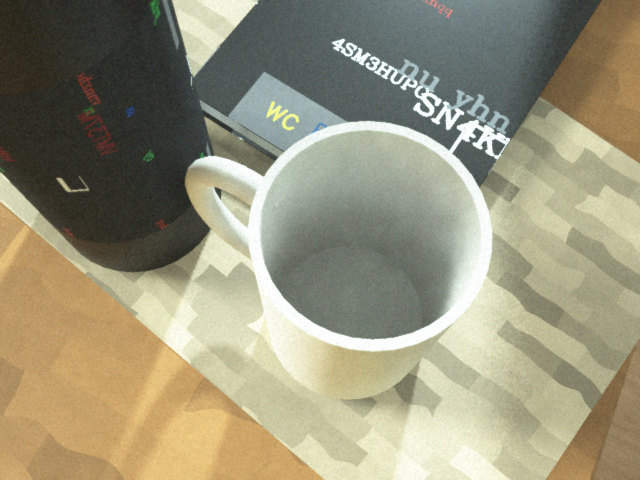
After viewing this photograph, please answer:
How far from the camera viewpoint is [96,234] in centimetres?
26.7

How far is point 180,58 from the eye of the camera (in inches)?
8.65

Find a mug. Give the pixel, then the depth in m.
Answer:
[354, 249], 0.315 m

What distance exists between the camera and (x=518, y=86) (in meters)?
0.330

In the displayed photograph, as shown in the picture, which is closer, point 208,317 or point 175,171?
point 175,171

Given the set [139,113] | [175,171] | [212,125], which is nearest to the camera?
[139,113]

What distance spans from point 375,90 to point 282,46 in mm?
49

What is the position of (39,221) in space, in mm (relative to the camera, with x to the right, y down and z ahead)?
(-128, -8, 321)

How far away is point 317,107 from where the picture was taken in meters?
0.324

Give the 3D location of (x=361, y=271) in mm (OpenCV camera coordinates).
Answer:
(18, 14, 312)

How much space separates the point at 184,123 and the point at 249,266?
3.70 inches

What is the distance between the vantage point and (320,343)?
0.197 m

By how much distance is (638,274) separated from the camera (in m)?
0.318

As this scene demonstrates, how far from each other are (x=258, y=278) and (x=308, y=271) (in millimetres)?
114

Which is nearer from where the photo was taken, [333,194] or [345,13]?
[333,194]

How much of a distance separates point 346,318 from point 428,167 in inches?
4.06

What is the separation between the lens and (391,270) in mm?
312

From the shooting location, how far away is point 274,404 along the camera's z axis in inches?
11.65
